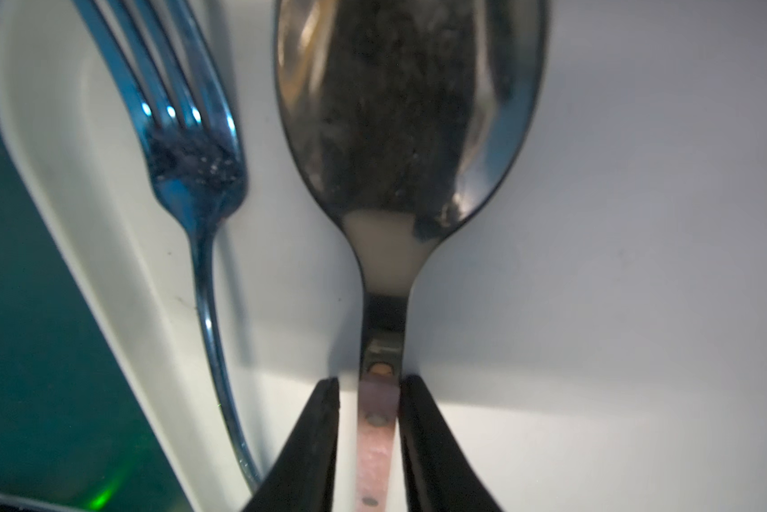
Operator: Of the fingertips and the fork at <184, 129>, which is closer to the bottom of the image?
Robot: The fingertips.
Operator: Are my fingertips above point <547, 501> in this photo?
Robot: Yes.
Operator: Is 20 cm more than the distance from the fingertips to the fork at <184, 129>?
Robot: Yes.
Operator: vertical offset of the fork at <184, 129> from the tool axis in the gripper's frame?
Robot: Up by 7.8 cm.
